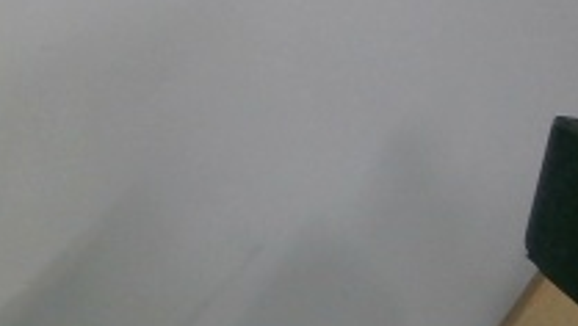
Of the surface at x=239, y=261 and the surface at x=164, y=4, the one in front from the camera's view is the surface at x=239, y=261.
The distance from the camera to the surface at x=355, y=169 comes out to 13.7 centimeters.
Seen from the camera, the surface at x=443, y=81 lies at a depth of 15.2 centimeters.
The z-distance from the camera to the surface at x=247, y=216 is 12.8 centimeters.
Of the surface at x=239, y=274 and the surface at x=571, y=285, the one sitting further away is the surface at x=239, y=274.
